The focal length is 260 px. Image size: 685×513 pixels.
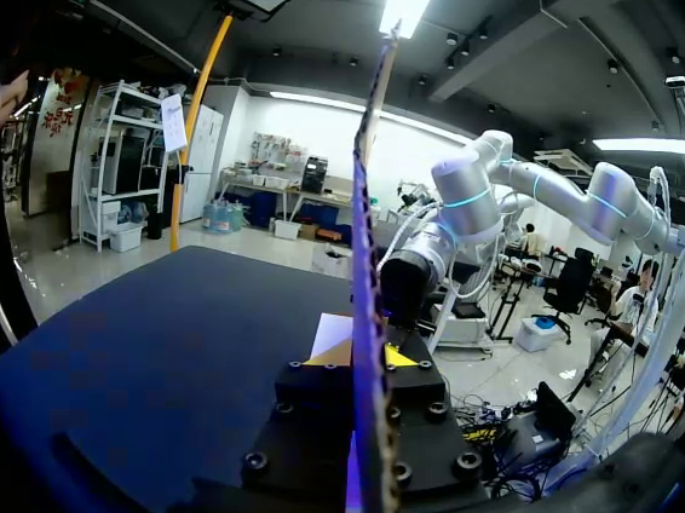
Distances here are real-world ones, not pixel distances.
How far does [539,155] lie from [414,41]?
122.61 inches

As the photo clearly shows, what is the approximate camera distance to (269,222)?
4.27 metres

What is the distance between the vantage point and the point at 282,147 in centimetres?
453.8

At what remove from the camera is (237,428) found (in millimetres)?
218

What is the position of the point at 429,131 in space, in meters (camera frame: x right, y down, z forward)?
(1.695, -2.501, 4.450)

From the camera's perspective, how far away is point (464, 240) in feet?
1.53

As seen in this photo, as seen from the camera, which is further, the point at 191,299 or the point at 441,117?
the point at 441,117

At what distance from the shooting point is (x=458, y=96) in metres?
3.75

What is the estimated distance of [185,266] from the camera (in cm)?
57.1

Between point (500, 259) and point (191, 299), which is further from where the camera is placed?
point (500, 259)

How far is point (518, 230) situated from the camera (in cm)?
146.3

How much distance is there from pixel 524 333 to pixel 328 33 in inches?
183.86

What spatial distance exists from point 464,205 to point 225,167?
4776 millimetres

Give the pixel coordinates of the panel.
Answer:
(362,267)

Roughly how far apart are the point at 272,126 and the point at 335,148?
1.37 metres

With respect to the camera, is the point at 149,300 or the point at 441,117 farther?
the point at 441,117

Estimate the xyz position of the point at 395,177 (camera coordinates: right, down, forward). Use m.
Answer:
(0.992, -1.514, 4.638)

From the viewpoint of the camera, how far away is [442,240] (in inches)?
17.82
